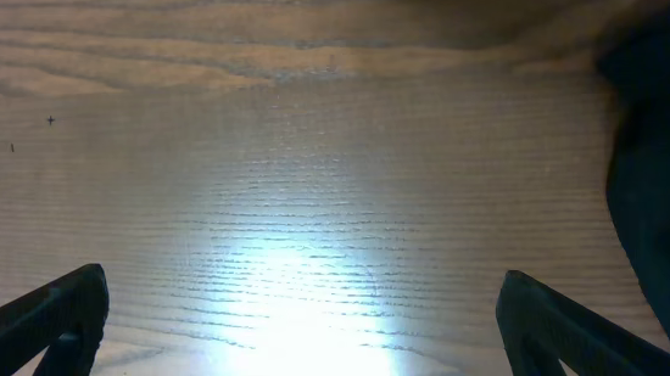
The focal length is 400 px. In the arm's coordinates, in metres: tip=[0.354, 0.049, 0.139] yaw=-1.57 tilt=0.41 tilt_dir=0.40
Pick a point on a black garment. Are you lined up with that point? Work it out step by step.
Black garment: pixel (649, 67)
Where the gripper would land: (345, 199)
Error right in the image ~ 0.149 m
Error up in the image ~ 0.073 m
Image right, in the arm's axes = (cos(yaw), sin(yaw)) = (cos(-1.57), sin(-1.57)) = (0.001, -1.000)
Image up, in the arm's axes = (-sin(yaw), cos(yaw)) = (1.000, 0.001)
Move = error right * image right + error up * image up = 0.149 * (0.001, -1.000) + 0.073 * (1.000, 0.001) = (0.073, -0.149) m
New position = tip + move = (0.354, 0.049) + (0.073, -0.149) = (0.427, -0.100) m
Length of the move = sqrt(0.073**2 + (-0.149)**2) = 0.166 m
Lined up (within 0.02 m)? 0.166 >= 0.02, so no
